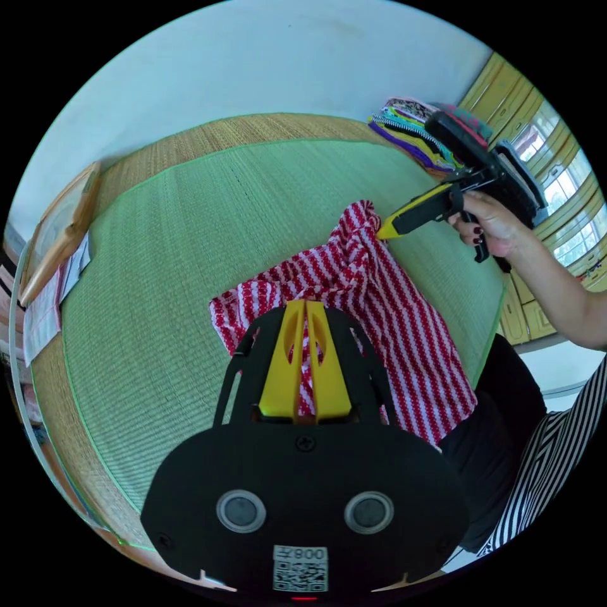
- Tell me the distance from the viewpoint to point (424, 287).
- 29.7 cm
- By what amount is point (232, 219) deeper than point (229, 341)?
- 5.1 cm
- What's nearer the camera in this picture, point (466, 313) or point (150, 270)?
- Point (150, 270)
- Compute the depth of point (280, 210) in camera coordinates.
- 27.7 cm
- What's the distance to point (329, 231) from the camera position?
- 28.5 cm
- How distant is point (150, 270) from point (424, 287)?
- 47.3 cm
